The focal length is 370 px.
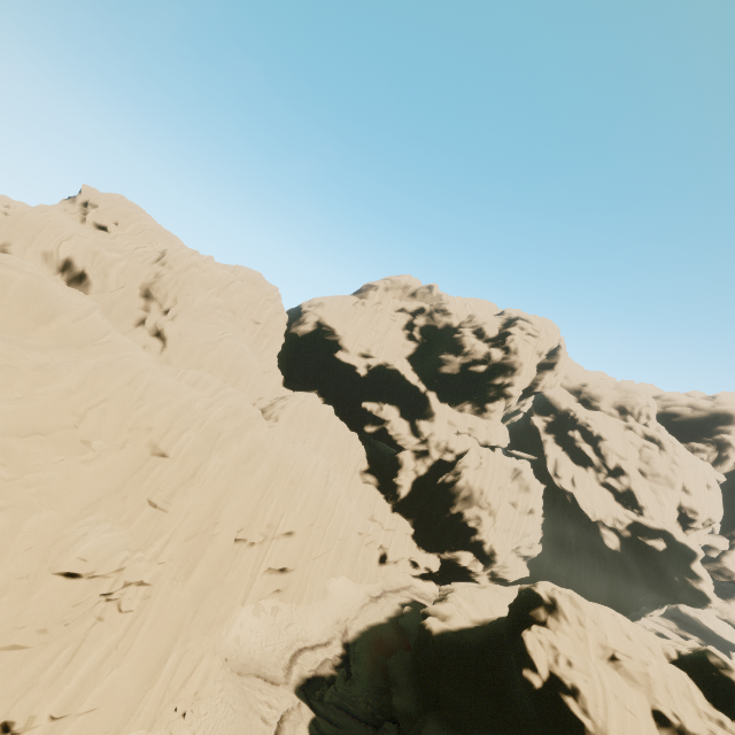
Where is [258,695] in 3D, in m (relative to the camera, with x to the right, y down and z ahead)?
(-5.76, 17.41, 19.52)

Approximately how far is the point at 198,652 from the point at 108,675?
174 inches

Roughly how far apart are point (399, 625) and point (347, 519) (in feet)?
30.4

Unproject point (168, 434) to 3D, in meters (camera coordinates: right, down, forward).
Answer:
(-12.23, 4.12, 22.56)

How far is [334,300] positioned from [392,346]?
14.0 metres

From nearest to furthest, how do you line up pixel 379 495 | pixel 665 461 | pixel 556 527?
pixel 379 495 → pixel 556 527 → pixel 665 461

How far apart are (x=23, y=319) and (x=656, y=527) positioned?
65.7 metres

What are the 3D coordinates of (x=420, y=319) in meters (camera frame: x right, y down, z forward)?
(8.54, -7.62, 58.75)

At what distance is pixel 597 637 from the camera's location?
18.2 m

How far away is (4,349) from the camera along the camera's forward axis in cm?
1655

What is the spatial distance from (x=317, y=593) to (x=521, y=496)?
100.0 ft

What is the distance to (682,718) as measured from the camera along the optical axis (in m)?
15.7

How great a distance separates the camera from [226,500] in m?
23.0

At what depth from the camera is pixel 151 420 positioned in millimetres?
22062

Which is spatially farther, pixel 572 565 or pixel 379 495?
pixel 572 565

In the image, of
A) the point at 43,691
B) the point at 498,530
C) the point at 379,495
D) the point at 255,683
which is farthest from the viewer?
the point at 498,530

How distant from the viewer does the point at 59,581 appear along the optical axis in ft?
48.2

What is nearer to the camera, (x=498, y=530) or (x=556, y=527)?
(x=498, y=530)

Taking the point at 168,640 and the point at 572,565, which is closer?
the point at 168,640

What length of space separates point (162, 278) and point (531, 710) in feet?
140

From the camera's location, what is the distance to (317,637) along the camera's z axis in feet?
86.1

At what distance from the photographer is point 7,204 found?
32.6 m

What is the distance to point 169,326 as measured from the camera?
33812 millimetres
